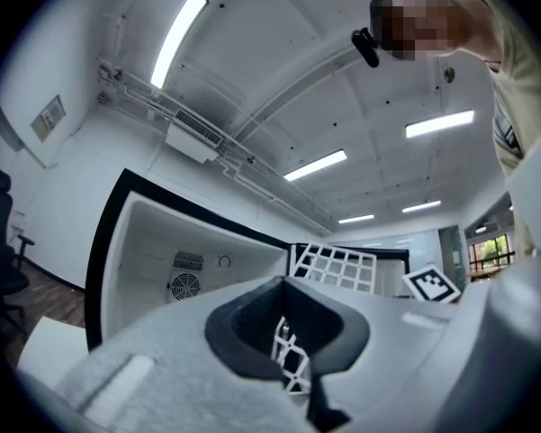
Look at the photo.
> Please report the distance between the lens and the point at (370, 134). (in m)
Roughly 2.017 m
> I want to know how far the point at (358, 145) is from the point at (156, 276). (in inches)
Roughly 133.5 in
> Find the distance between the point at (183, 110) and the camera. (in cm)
Roughly 160.5 cm
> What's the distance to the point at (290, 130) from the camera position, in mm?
Roughly 2383 mm
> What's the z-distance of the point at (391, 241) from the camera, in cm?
Roughly 361.3 cm
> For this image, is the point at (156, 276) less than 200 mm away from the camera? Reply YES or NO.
NO
